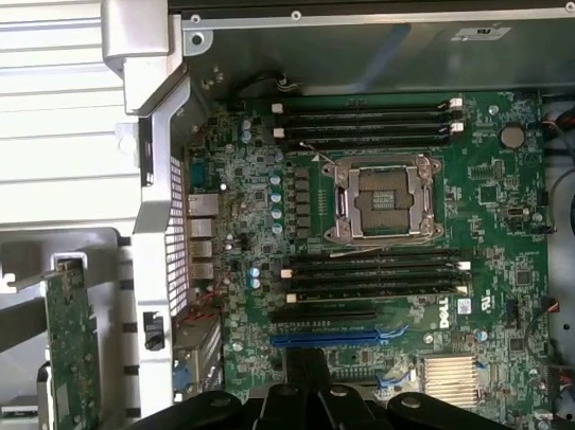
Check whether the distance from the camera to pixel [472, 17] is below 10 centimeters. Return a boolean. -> False
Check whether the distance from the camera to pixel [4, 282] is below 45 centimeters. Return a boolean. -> True
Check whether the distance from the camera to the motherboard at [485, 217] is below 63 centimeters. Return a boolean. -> True
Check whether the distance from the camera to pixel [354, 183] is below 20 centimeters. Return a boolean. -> False
